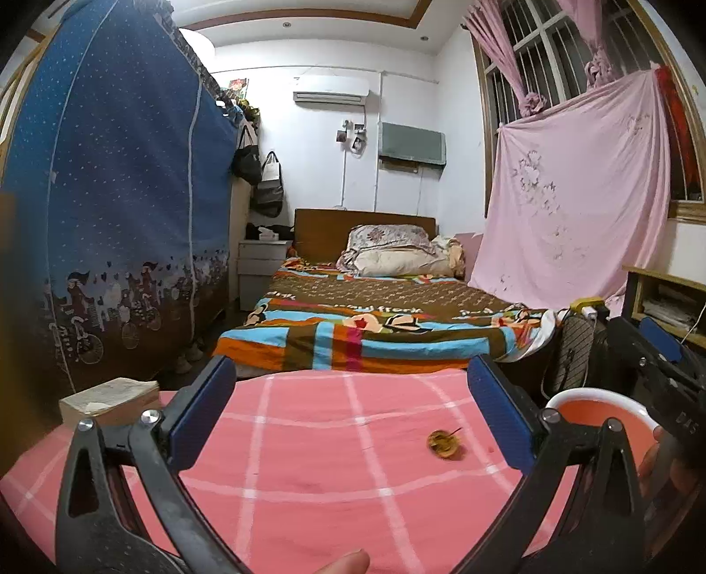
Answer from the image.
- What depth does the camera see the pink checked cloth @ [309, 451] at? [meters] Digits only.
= 0.21
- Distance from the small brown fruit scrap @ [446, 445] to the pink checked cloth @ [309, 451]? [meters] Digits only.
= 0.13
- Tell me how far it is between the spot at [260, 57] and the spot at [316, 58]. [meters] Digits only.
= 0.65
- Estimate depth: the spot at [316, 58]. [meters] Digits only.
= 2.29
